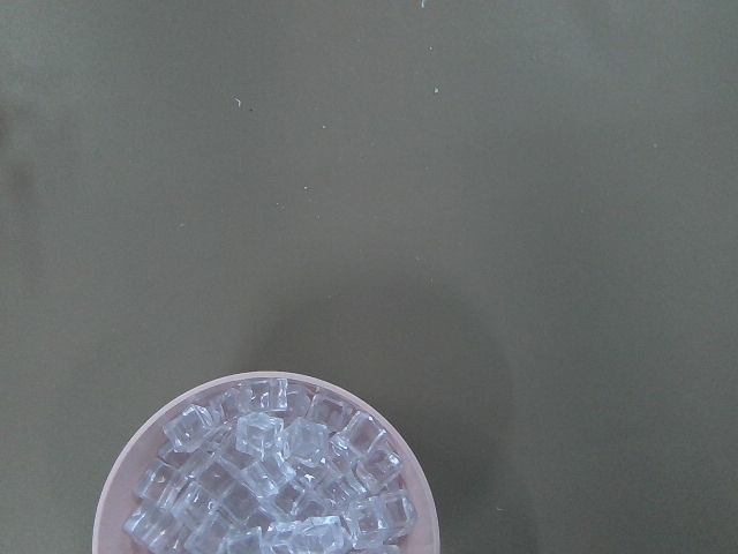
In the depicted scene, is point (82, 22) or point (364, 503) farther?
point (82, 22)

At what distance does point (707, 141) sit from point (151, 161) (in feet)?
1.432

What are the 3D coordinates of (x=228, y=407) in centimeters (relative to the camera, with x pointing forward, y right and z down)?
(34.0, -8.9, 8.2)

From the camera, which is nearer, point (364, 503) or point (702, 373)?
point (364, 503)

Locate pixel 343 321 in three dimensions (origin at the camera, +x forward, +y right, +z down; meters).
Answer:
(0.412, -0.020, 0.032)

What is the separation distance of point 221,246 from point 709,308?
38.0cm

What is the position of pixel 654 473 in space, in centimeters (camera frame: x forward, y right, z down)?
(40.6, 21.7, 14.8)

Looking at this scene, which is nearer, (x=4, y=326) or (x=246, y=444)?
(x=246, y=444)

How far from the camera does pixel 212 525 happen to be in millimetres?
349

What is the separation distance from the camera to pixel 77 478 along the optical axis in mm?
404

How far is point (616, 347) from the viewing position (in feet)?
1.348

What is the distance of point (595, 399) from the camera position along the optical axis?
40.9 cm

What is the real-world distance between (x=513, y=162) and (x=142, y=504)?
357 millimetres

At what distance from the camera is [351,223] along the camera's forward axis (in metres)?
0.416

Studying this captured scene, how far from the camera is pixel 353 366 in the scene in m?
0.410

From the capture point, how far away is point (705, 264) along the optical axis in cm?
41.5

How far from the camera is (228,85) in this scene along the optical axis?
0.421m

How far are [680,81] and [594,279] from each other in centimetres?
17.4

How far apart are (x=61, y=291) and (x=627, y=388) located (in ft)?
1.448

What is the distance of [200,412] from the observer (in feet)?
1.100

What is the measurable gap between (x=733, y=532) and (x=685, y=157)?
0.952 ft
